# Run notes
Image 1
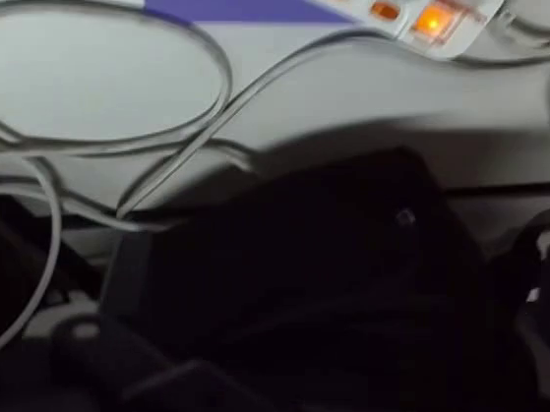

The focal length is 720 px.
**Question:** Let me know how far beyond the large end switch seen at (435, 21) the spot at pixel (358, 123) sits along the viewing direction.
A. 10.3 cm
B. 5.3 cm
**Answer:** A

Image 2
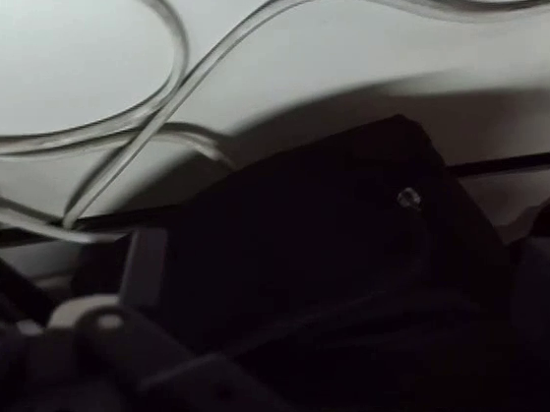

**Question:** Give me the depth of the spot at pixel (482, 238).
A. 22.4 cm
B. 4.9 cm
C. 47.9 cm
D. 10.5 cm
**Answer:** C

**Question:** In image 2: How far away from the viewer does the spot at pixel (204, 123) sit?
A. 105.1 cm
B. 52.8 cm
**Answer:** B

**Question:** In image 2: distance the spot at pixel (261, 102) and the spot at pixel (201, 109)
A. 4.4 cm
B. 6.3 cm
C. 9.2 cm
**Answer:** A

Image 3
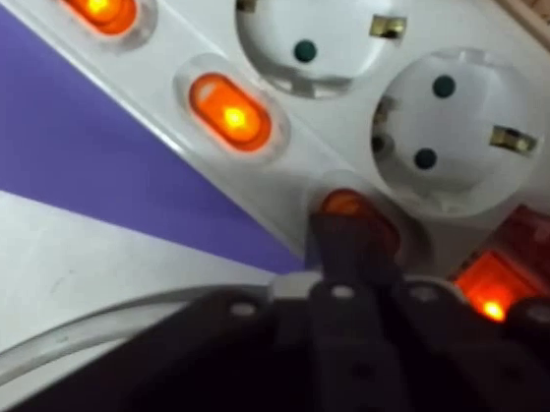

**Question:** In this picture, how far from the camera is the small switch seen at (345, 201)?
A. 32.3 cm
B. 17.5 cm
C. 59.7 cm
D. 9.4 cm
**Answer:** B

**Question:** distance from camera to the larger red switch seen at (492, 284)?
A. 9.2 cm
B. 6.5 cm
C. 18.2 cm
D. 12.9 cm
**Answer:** C

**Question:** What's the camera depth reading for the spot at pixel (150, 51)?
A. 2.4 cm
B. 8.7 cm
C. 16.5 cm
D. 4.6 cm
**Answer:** C

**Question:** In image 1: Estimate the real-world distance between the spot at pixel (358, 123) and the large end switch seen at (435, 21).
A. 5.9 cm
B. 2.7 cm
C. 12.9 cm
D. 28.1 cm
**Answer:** C

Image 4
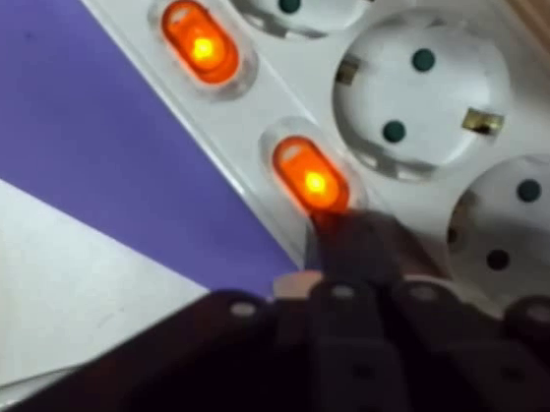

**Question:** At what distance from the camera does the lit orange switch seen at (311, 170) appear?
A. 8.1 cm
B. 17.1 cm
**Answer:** B

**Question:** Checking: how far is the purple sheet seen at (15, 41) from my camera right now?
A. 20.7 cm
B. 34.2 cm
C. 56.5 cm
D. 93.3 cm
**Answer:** A

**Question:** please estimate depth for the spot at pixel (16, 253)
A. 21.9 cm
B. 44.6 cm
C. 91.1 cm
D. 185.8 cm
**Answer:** A

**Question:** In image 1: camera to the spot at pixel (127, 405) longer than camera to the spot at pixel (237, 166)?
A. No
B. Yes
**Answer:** A

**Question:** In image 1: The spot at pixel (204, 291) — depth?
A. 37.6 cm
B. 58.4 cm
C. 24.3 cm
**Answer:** B

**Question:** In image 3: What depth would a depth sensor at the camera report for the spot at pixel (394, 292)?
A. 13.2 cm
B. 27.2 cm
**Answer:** A

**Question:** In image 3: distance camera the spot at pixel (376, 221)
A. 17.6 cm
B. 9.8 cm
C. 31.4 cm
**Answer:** A

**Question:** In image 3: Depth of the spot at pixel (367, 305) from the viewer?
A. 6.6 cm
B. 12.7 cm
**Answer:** B

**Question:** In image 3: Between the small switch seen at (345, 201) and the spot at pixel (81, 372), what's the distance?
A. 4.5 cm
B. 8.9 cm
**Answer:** B

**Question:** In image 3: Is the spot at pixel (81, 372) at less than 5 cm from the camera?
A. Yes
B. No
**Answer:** B

